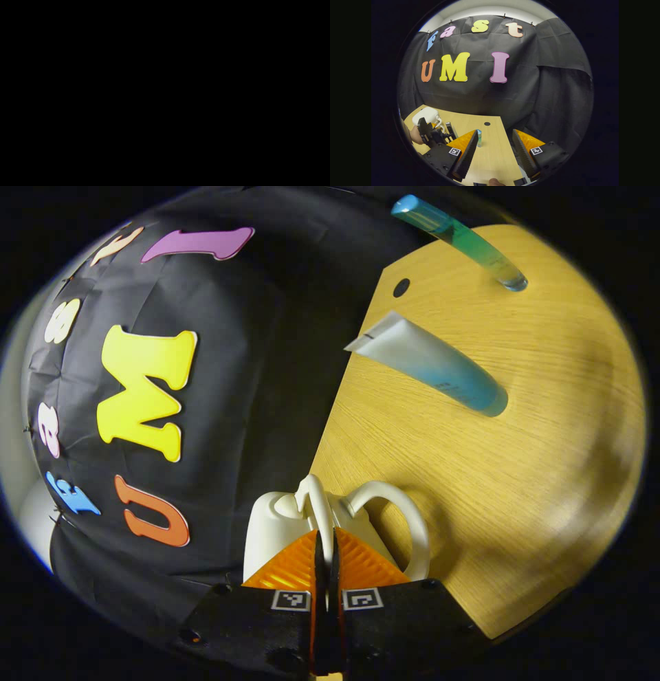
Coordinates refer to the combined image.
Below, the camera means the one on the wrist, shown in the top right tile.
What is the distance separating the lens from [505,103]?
2.626 ft

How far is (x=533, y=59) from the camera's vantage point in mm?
733

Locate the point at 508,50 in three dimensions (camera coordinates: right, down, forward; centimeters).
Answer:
(11.7, -46.3, 65.8)

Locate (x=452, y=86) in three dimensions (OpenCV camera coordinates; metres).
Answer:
(-0.416, -0.081, 0.688)

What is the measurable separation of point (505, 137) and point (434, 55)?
117.0 cm

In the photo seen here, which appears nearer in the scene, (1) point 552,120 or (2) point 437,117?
(2) point 437,117

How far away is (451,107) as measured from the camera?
0.759m

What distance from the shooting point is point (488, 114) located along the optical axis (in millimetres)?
808

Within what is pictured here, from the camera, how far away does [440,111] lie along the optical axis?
708 millimetres

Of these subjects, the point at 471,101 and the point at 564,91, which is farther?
the point at 471,101

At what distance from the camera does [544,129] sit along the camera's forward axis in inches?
27.04

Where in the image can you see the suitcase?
(425, 115)

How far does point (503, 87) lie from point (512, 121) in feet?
1.494

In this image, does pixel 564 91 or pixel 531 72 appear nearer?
pixel 564 91

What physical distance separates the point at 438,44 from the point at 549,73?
1280 millimetres

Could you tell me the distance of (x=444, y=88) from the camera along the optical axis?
2.273ft

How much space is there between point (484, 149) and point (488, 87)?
0.553m

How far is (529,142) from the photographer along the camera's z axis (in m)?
0.088

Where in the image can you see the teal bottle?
(479, 134)
